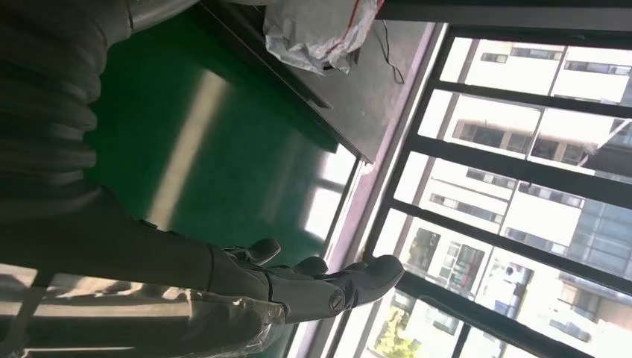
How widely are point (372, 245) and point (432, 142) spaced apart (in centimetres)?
74.5

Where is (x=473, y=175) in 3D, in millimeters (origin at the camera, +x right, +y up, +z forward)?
(937, 46, 1887)

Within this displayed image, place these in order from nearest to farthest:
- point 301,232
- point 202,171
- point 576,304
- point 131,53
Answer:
point 131,53
point 202,171
point 301,232
point 576,304

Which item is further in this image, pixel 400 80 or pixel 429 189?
pixel 429 189

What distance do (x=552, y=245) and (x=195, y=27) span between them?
1992mm

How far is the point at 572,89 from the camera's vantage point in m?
1.799

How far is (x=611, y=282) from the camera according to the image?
155.0 centimetres

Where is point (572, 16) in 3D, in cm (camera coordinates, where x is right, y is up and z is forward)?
(24.7, 16.1, 30.6)

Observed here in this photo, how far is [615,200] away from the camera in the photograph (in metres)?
1.605

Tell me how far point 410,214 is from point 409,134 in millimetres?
510

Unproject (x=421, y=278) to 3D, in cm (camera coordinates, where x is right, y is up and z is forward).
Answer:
(61.6, -55.0, 184.9)

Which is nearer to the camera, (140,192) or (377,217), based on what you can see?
(140,192)

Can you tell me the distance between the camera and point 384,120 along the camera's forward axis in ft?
2.195

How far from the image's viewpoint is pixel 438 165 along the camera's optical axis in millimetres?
1967

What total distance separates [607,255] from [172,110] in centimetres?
207.6

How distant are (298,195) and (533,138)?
1.805m

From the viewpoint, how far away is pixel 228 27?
31.4 cm

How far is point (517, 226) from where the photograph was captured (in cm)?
176.1

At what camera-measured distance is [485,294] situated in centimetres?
174.6

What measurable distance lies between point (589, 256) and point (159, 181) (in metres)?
2.040

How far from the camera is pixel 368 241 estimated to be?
2.005 meters

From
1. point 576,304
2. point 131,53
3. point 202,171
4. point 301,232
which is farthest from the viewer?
point 576,304

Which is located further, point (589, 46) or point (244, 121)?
point (589, 46)
